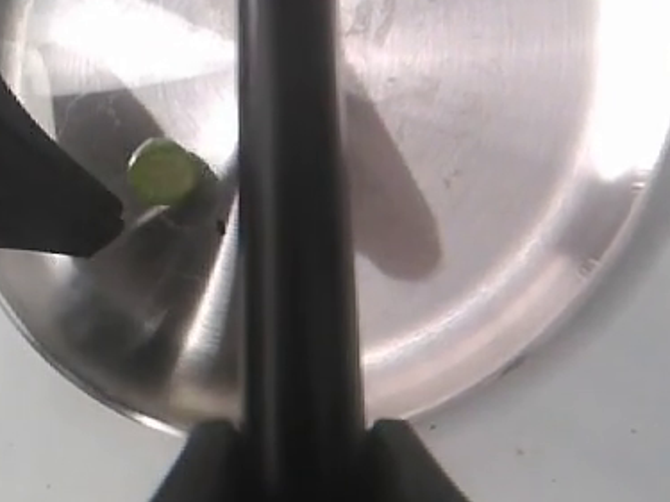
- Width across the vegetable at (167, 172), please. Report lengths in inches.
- That'd be about 0.9 in.
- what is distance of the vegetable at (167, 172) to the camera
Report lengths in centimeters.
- Maybe 30.6 cm.
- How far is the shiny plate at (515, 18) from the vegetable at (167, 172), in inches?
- Just about 4.9 in.
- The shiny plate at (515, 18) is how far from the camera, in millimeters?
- Approximately 278 mm.
